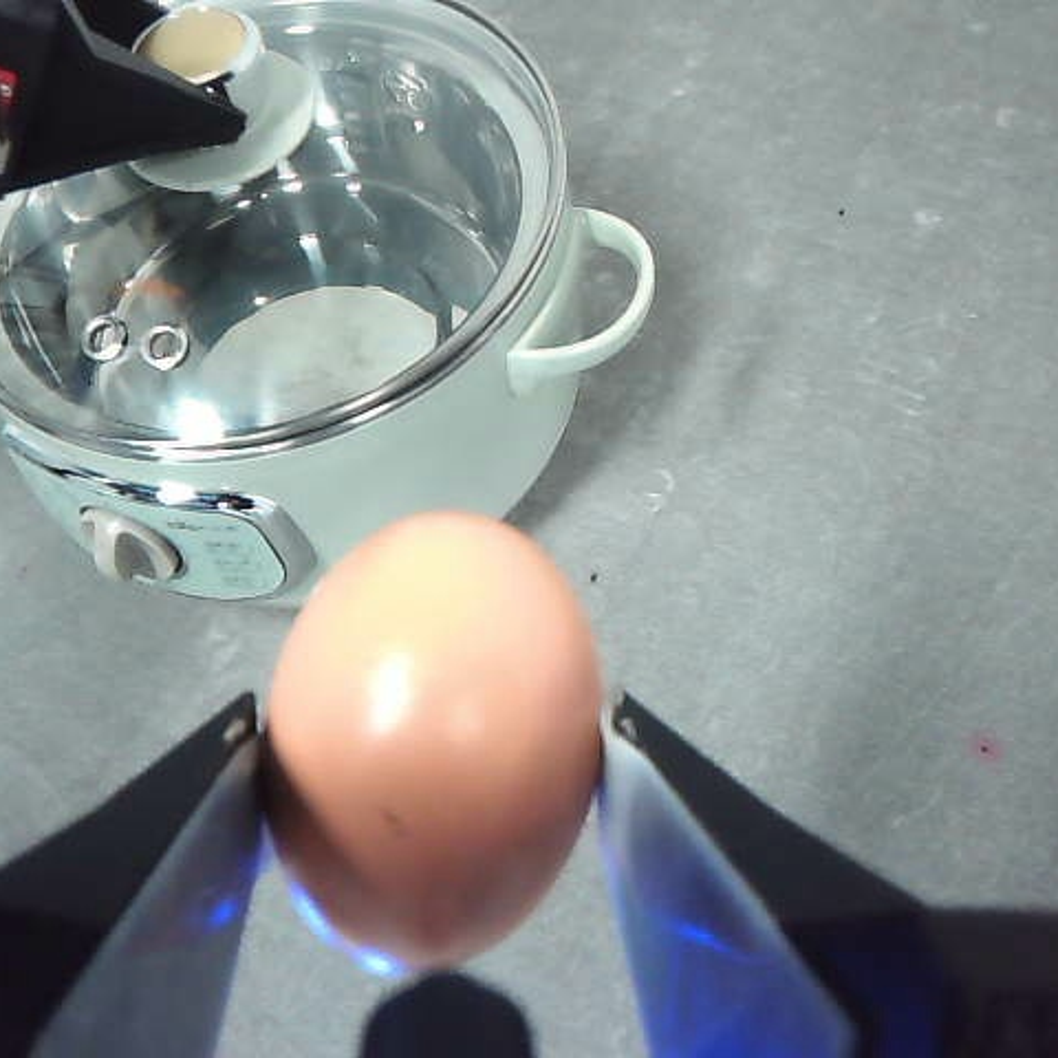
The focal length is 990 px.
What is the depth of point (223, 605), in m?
0.447
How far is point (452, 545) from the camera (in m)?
0.122
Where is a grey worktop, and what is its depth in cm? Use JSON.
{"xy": [858, 441], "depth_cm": 44.4}
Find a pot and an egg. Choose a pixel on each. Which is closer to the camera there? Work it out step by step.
Pot: pixel (303, 441), depth ≈ 31.9 cm
Egg: pixel (433, 739), depth ≈ 10.6 cm
Comparison: 10.6 < 31.9
Answer: egg
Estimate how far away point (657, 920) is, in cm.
10.4
